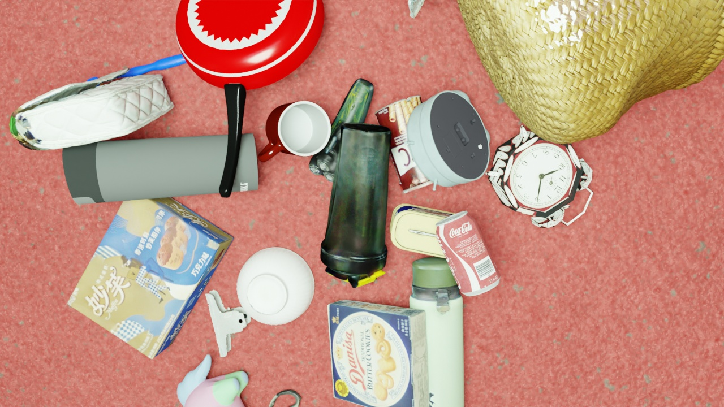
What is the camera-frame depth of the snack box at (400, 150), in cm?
72.7
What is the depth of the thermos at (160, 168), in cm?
71.4
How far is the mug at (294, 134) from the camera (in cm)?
71.9
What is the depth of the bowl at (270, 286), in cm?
76.6
